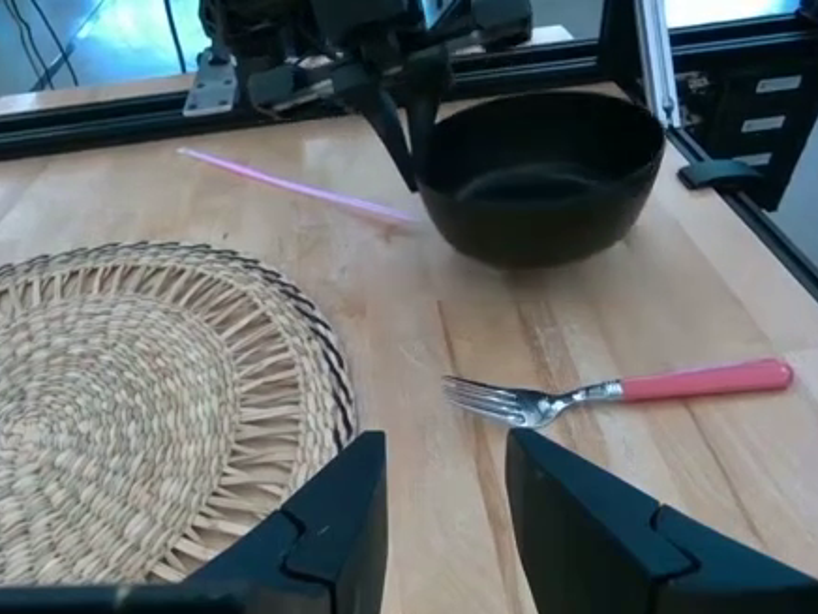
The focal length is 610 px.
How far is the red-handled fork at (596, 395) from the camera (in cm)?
33.1
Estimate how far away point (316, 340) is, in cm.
38.5
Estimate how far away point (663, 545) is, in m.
0.06
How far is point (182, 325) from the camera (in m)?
0.41
